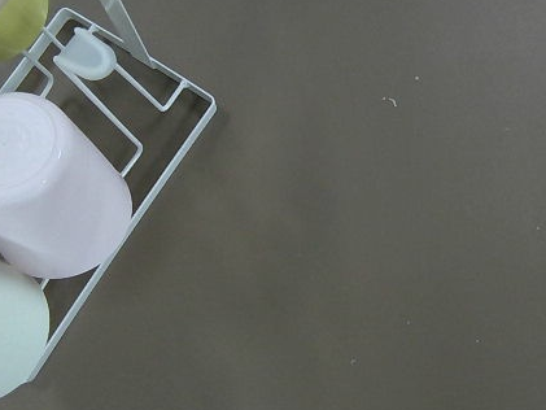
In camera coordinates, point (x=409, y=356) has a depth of 40.6 centimeters.
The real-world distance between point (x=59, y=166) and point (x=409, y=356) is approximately 26.0 centimeters.
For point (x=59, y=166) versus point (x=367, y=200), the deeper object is point (x=367, y=200).
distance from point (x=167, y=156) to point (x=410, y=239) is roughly 18.1 centimeters
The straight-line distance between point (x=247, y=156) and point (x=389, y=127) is 10.5 centimeters.
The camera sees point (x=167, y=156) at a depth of 43.2 centimeters.
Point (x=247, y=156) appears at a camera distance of 43.3 centimeters.
